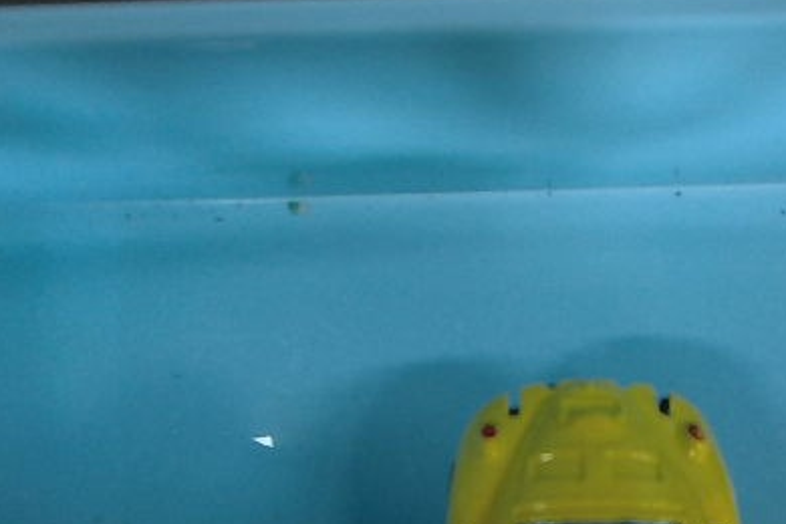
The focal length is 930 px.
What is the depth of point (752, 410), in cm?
19.0
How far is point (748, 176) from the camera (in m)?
0.193
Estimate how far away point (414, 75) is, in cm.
11.9
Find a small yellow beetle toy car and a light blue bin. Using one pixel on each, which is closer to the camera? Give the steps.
Small yellow beetle toy car: pixel (595, 522), depth ≈ 13.6 cm
Light blue bin: pixel (210, 265), depth ≈ 19.8 cm
Compare the depths: 13.6 < 19.8
Closer to the camera: small yellow beetle toy car
